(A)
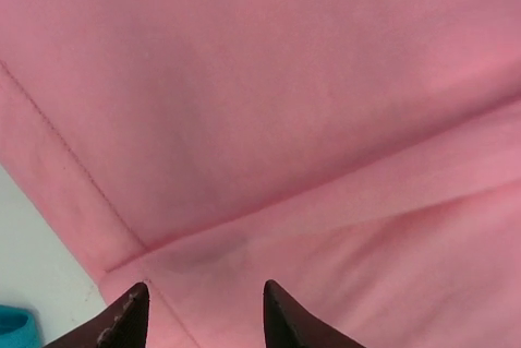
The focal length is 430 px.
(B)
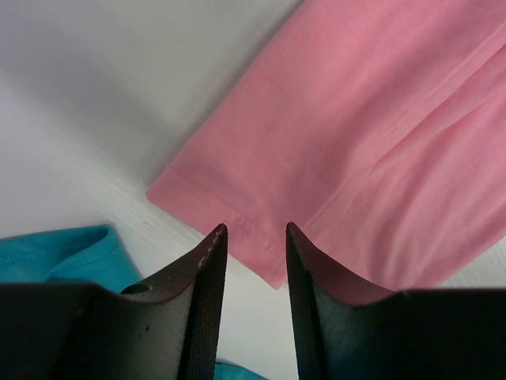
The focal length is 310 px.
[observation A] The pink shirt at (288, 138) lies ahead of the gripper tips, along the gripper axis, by 0.041 m.
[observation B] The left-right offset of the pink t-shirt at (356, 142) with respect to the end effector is 0.059 m right.
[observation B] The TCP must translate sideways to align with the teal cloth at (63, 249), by 0.114 m left.
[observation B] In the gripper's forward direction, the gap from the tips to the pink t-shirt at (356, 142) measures 0.054 m.
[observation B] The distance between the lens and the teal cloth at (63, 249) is 0.183 m.
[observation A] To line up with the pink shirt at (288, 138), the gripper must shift right.
